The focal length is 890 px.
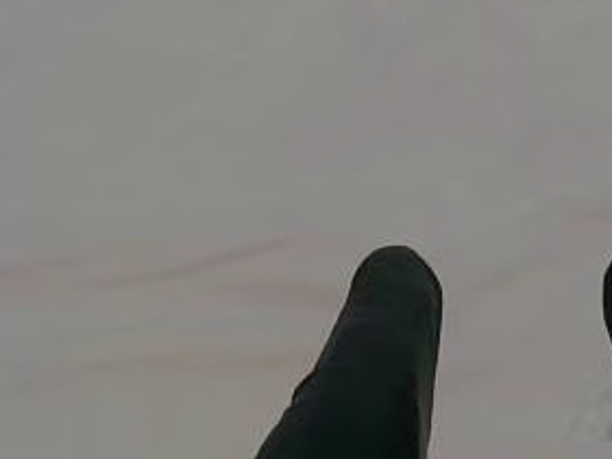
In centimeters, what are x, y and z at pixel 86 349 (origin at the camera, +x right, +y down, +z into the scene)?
(-9.2, 5.1, 39.9)

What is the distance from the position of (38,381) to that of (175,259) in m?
0.076

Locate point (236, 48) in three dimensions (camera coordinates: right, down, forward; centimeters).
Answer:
(-3.6, -9.6, 47.6)

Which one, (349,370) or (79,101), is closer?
(349,370)

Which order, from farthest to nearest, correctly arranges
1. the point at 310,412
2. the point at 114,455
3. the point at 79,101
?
the point at 79,101, the point at 114,455, the point at 310,412

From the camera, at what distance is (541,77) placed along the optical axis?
0.429 metres

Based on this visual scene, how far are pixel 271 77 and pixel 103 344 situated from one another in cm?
15.8

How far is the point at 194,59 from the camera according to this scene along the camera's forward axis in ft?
1.566

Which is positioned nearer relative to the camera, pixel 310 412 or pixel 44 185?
pixel 310 412

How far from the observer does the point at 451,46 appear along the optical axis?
17.73 inches

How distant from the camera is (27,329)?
0.409 m

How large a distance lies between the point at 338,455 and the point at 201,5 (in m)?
0.458

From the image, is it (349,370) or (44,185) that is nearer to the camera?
(349,370)

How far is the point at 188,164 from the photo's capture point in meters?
0.440

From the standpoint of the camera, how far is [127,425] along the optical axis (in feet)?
1.238

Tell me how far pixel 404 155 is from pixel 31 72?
0.690 feet

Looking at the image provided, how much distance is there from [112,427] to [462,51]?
0.801 feet

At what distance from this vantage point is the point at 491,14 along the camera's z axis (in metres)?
0.458

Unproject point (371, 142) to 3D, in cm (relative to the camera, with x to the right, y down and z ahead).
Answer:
(3.2, -4.2, 42.8)

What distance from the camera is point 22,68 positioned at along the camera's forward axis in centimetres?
49.4

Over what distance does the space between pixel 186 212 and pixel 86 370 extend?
0.275 ft

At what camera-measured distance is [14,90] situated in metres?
0.487

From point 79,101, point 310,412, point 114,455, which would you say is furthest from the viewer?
point 79,101
